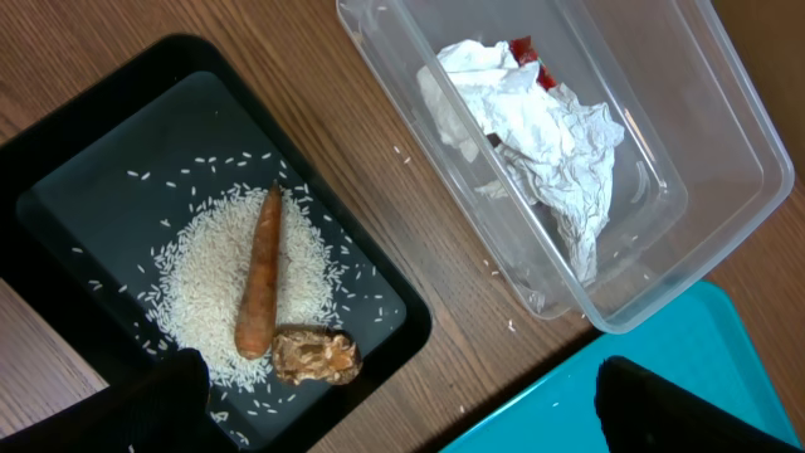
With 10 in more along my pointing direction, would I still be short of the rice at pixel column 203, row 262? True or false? false
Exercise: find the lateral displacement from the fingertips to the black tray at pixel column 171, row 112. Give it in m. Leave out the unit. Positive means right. -0.168
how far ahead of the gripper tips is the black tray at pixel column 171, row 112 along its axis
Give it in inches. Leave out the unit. 9.0
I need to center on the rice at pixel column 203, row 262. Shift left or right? left
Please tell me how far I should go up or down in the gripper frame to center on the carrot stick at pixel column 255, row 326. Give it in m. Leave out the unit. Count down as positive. 0.110
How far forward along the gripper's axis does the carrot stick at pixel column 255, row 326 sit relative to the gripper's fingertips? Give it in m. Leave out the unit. 0.149
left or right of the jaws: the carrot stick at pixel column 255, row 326 left
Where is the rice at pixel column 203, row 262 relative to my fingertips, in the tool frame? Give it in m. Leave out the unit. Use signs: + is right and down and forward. (-0.147, 0.082, 0.186)
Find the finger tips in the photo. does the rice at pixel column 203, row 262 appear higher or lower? higher
